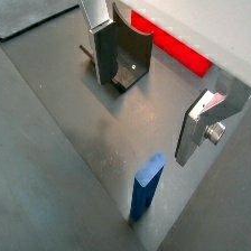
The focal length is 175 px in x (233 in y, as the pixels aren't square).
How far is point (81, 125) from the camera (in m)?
0.335
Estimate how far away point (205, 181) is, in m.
0.287
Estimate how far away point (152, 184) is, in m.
0.206
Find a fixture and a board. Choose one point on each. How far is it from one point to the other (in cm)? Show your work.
Fixture: pixel (123, 60), depth ≈ 41.6 cm
Board: pixel (173, 46), depth ≈ 43.0 cm
Gap across the image ≈ 12.5 cm
Depth gap = 43.0 − 41.6 = 1.4 cm
Distance = √(gap across the image² + depth gap²) = √(12.5² + 1.4²) = 12.6 cm
